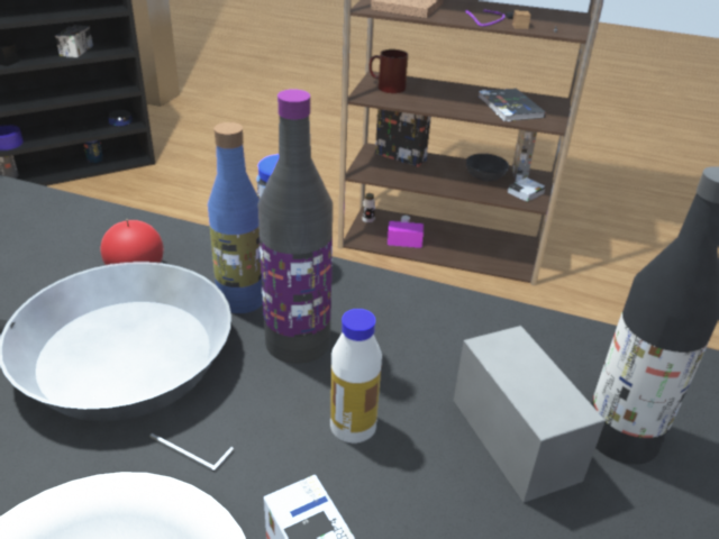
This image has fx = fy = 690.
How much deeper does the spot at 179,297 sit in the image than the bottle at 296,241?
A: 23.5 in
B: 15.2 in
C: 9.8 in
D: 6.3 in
D
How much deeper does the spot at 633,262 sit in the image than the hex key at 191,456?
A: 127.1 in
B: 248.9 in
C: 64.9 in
C
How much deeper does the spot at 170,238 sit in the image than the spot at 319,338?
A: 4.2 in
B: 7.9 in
B
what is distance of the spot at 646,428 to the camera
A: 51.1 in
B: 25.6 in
B
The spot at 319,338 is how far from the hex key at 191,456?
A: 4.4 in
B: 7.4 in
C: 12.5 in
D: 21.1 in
B
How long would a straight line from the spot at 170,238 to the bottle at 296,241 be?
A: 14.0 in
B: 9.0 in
A
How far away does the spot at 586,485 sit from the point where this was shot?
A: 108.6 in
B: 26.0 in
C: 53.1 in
B
